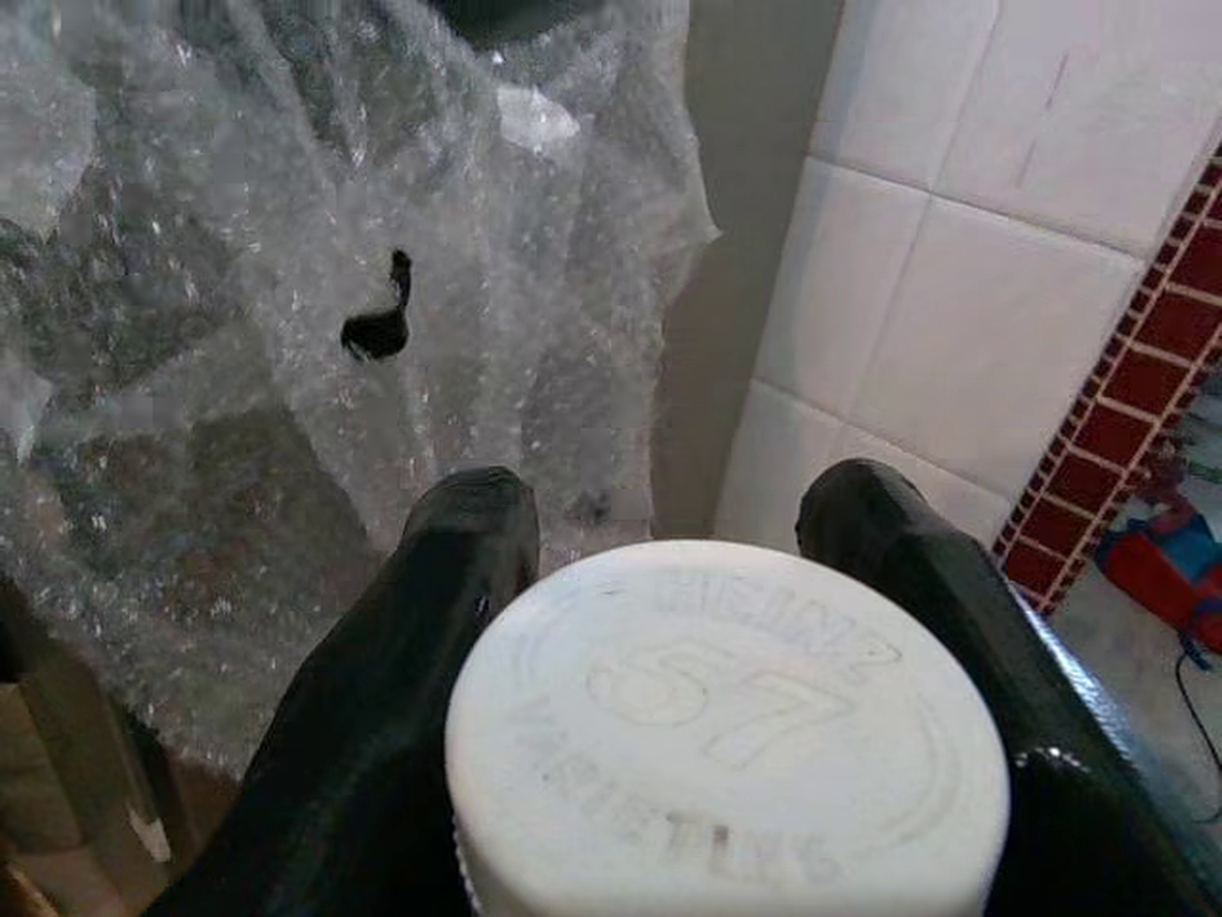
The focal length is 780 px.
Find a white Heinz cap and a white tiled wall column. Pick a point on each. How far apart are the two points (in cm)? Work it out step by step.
White Heinz cap: at (697, 726), depth: about 5.7 cm
White tiled wall column: at (1007, 148), depth: about 61.8 cm
Offset in the image plane: about 40.6 cm
Depth offset = 61.8 - 5.7 = 56.1 cm
Distance = sqrt(offset in the image plane^2 + depth offset^2) = sqrt(40.6^2 + 56.1^2) = 69.3 cm
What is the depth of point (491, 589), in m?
0.071
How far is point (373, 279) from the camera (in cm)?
25.4
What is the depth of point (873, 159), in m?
0.683
